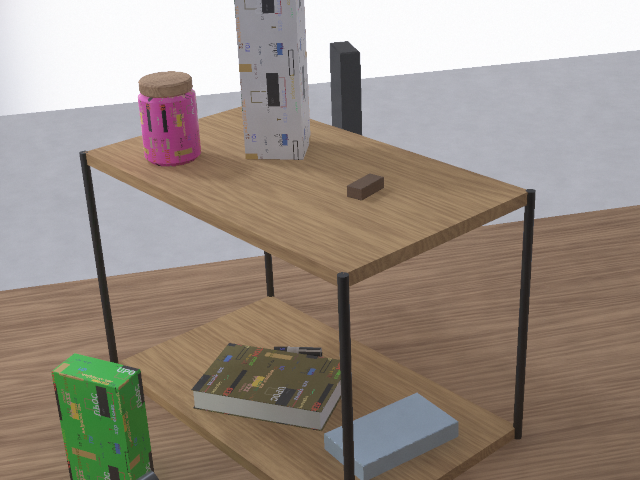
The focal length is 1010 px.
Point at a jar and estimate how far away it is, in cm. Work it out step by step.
Location: (169, 118)
Endpoints: (163, 72), (174, 165)
Span in pixels = √((174 - 163)² + (165 - 72)²) = 94 px
Actual span ≈ 11.0 cm
Distance = focal length · actual span / span in pixels = 1010 · 11.0 / 94 = 118.2 cm
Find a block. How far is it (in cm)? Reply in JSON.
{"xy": [365, 186], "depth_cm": 108.7}
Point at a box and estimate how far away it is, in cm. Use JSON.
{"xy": [394, 435], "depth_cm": 118.1}
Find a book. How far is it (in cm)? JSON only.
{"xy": [271, 386], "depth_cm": 127.4}
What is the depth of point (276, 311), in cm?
150.6
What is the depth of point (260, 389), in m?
1.269
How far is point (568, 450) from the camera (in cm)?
120.5
